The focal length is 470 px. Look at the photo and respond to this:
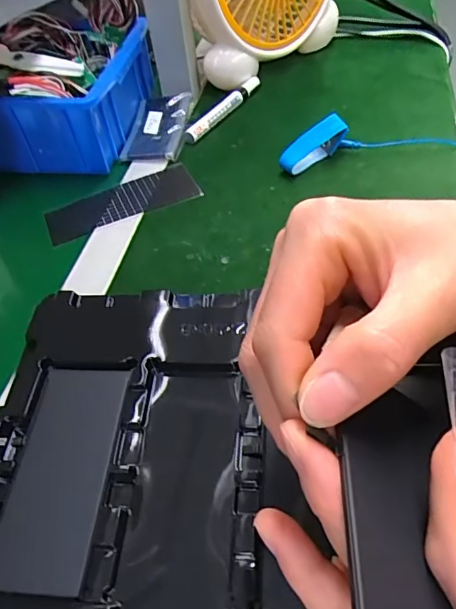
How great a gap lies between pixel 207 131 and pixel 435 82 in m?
0.275

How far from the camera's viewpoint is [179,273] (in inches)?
15.40

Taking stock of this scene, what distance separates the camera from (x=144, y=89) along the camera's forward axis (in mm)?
544

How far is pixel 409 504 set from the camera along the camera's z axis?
0.455 feet

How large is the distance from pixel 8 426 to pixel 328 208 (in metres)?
0.205

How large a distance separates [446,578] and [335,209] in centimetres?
10.7

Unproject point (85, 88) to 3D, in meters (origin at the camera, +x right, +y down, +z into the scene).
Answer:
(-0.146, -0.221, 0.484)

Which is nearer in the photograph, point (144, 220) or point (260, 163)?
point (144, 220)

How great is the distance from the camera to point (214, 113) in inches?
20.83

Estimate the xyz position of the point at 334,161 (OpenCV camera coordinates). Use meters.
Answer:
(0.107, -0.144, 0.475)

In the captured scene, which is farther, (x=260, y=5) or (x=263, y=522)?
(x=260, y=5)

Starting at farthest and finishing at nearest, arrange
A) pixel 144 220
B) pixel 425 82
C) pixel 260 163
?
pixel 425 82 → pixel 260 163 → pixel 144 220

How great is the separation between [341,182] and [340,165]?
33 millimetres

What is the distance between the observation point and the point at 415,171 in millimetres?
445

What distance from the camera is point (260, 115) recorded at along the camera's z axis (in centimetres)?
54.5

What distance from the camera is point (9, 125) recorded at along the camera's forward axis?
46.4cm

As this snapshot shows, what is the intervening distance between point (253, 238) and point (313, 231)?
261mm

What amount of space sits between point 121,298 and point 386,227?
0.190 metres

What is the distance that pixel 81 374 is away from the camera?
0.878ft

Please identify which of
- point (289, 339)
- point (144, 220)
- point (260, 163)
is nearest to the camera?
point (289, 339)

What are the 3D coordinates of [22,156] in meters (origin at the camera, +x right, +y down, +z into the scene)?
(-0.216, -0.155, 0.496)

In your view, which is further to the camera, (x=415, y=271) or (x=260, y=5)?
(x=260, y=5)

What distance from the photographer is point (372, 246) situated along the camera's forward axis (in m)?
0.152
